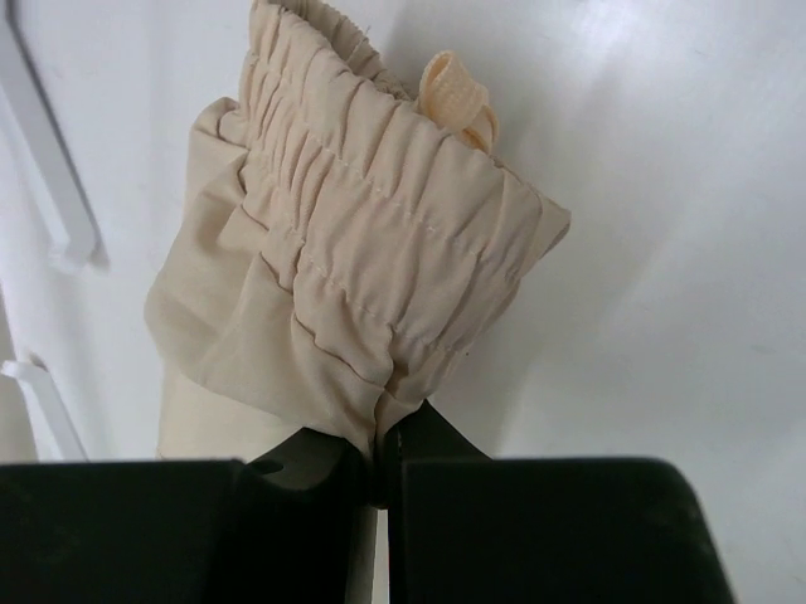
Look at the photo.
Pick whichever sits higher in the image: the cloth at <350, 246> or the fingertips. the cloth at <350, 246>
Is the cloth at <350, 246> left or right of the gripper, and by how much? left by 0.6 centimeters
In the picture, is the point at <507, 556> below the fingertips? yes
